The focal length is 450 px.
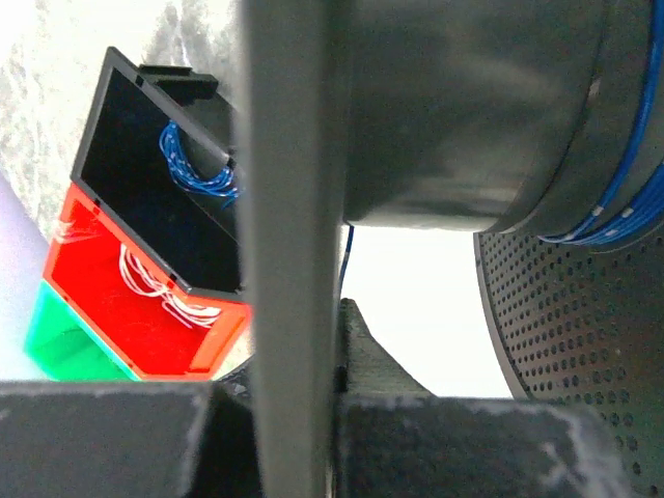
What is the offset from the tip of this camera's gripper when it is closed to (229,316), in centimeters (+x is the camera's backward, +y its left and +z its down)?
(-24.5, 8.9, 4.1)

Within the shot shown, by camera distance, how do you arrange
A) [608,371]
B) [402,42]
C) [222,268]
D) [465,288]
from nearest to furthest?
[402,42] → [608,371] → [465,288] → [222,268]

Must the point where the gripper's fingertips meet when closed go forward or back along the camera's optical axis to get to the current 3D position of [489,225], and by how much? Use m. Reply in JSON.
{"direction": "back", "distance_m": 0.058}

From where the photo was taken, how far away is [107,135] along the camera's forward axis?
35.7cm

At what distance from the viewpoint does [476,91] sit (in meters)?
0.069

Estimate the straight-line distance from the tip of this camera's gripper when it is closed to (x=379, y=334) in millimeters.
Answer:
237

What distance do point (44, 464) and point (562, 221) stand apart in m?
0.092

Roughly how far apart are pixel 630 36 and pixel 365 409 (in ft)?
0.236

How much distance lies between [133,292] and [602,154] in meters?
0.471

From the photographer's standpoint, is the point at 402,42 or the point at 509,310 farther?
the point at 509,310

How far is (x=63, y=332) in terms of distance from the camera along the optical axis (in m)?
0.508

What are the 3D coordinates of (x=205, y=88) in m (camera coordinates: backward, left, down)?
(-0.358, 0.099, -0.127)

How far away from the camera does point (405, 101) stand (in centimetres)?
7.0

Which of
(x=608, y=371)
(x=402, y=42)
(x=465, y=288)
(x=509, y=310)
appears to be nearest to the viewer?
(x=402, y=42)

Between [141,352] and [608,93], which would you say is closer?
[608,93]

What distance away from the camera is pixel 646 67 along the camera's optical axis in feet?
0.226

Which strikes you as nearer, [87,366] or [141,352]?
[141,352]

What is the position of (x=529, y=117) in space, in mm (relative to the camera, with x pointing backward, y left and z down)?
(-71, -32, -21)

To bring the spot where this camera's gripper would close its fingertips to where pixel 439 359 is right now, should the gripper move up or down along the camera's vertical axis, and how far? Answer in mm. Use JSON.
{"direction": "down", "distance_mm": 71}

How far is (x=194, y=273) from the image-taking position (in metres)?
0.361

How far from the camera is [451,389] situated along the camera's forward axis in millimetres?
360

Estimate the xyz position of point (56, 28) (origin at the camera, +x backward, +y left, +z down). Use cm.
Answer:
(-44.1, 26.5, -21.2)

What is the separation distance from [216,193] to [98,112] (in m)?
0.107

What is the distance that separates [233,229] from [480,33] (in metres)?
0.364

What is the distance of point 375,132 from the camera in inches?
2.88

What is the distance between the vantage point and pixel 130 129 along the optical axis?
37.0 centimetres

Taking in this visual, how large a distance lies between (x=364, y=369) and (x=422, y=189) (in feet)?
0.116
